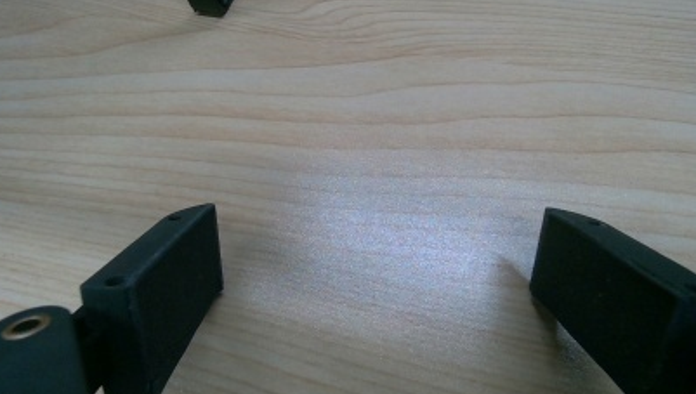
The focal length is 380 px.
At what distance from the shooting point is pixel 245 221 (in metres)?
0.141

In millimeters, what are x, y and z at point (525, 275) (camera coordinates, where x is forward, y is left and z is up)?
(129, -60, -27)

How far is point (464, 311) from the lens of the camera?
0.124 meters

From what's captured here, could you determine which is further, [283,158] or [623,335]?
[283,158]

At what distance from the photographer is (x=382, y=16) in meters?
0.189

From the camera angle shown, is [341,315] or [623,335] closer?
[623,335]

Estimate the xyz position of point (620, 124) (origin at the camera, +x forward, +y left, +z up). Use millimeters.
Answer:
(153, -110, 29)

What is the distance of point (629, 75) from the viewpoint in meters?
0.164

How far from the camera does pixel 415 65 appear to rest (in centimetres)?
17.3

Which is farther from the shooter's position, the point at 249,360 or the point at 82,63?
the point at 82,63

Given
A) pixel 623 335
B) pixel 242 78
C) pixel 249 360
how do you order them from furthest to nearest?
1. pixel 242 78
2. pixel 249 360
3. pixel 623 335

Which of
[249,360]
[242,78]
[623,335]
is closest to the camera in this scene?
[623,335]

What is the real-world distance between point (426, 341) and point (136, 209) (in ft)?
0.384

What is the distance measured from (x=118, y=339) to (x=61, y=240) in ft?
0.336

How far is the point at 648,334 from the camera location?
6.5cm

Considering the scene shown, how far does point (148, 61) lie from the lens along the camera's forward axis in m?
0.180

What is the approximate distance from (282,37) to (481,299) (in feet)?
0.489

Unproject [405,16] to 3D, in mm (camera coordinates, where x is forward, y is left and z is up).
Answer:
(188, -29, 90)

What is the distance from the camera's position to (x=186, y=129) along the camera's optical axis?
0.162 meters

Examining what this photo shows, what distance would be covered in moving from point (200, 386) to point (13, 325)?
0.069 m

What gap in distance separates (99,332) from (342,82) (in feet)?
0.451

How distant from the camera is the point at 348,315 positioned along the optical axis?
0.125m

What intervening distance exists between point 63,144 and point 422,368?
170 millimetres
